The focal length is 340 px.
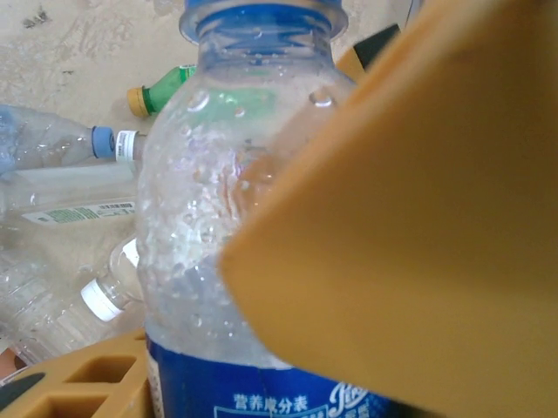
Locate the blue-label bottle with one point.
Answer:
(200, 200)

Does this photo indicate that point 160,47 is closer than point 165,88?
No

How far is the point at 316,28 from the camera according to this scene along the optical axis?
6.5 cm

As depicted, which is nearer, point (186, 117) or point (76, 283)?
point (186, 117)

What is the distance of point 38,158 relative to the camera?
34.3cm

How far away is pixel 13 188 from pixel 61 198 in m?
0.046

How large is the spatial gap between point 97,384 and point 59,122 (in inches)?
14.20

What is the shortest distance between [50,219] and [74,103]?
0.438 ft

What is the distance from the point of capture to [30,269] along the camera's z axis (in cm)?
31.6

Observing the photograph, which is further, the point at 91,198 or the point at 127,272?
the point at 91,198

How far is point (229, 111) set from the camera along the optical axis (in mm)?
62

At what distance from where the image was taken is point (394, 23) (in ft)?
1.712

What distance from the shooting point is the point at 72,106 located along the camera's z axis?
375 millimetres

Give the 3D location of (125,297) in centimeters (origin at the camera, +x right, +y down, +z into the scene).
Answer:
(-14.1, 8.5, 31.8)

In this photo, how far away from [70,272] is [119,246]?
0.058m

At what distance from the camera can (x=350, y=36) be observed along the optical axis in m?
0.493

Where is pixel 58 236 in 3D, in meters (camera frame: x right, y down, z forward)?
(-0.221, 0.030, 0.343)

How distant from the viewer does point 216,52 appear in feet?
0.215
